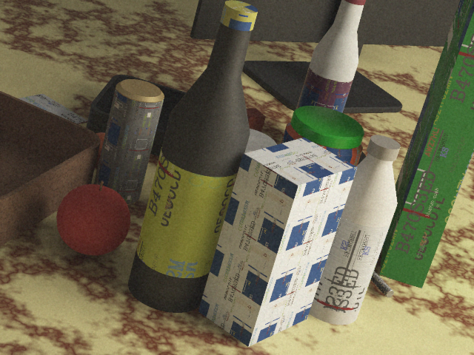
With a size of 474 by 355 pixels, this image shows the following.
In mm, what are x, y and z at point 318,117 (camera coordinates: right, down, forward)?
(90, -67, 1280)

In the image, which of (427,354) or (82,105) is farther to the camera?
(82,105)

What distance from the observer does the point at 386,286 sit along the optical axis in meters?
1.237

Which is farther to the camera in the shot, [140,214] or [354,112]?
[354,112]

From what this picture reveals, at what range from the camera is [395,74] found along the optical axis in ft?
6.350

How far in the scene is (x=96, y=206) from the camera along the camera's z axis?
1.127 meters

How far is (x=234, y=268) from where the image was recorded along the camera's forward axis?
107.9 centimetres

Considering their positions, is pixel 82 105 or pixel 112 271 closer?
pixel 112 271

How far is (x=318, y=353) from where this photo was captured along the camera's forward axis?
3.638 feet

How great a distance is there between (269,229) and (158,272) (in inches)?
4.79

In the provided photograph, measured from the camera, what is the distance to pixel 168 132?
41.44 inches

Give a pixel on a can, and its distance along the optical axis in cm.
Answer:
(129, 137), 123.2 cm

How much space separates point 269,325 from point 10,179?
0.349 meters

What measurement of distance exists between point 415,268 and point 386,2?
1.990 feet

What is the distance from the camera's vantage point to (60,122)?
4.272 ft

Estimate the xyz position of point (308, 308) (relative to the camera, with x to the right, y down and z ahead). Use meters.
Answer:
(0.071, 0.131, 1.149)

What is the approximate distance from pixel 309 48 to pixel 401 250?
0.744 metres

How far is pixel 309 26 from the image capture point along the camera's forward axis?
1.694 m
